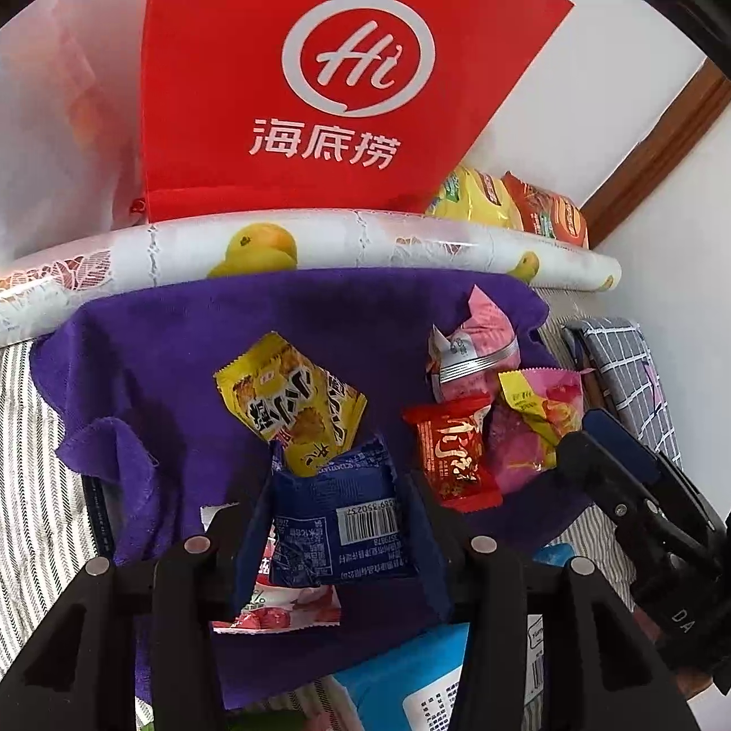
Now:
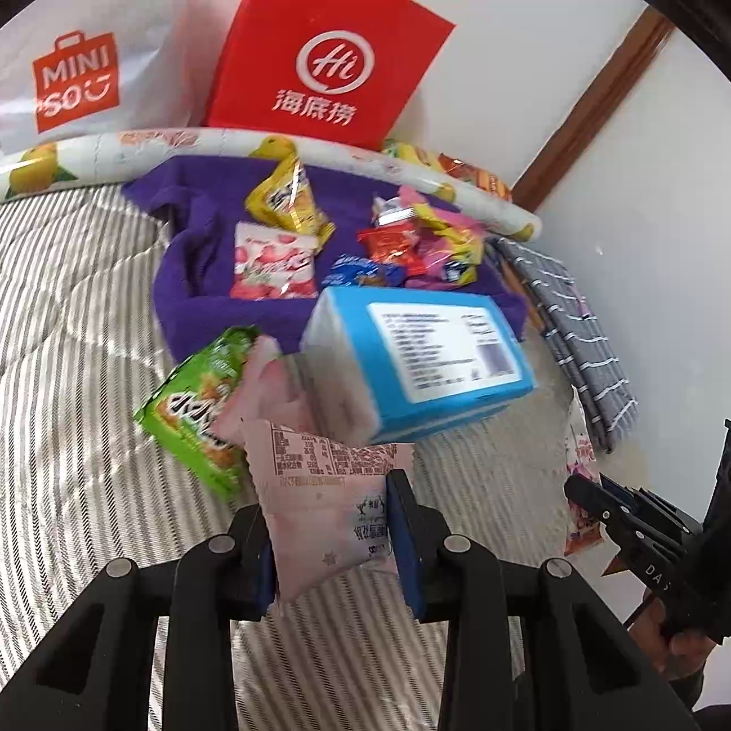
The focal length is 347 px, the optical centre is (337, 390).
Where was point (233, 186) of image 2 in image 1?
[189, 341]
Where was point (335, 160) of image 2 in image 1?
[366, 253]
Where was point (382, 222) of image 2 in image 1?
[442, 380]
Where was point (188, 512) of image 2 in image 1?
out of view
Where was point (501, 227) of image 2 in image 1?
[580, 287]
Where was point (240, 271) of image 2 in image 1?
hidden
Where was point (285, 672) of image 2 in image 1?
out of view
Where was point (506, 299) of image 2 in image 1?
hidden
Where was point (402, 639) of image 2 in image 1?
out of view
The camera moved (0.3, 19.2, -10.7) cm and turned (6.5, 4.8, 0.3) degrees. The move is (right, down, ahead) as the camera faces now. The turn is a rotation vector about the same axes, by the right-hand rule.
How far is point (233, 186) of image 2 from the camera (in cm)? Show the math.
Match in image 1: (189, 341)
Lens distortion: too large to triangulate
Depth ~ 28.5 cm
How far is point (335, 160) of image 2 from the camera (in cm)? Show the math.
Match in image 1: (366, 253)
Lens distortion: too large to triangulate
Depth ~ 32.2 cm
